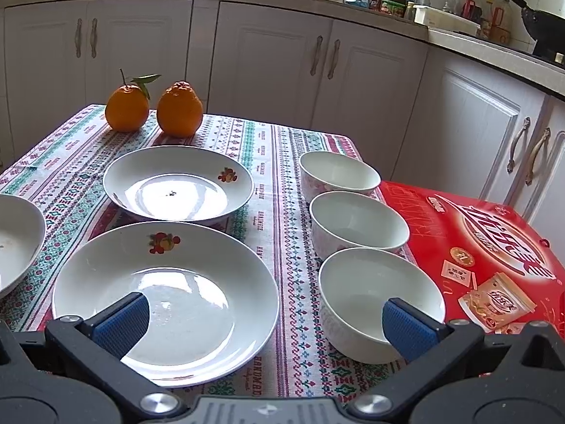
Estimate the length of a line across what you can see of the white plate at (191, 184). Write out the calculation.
Real size ≈ 18.3 cm
Edges: (103, 177), (252, 190)
Apparent size = √((252 − 103)² + (190 − 177)²) = 150 px
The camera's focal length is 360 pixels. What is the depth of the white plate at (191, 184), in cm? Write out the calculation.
Distance from the camera = focal length × real size ÷ apparent size = 360 × 18.3 ÷ 150 = 43.9 cm
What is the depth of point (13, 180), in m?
0.41
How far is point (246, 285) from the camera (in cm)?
31.3
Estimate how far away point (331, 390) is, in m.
0.25
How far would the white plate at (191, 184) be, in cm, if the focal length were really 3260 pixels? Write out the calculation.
Distance from the camera = focal length × real size ÷ apparent size = 3260 × 18.3 ÷ 150 = 397.7 cm
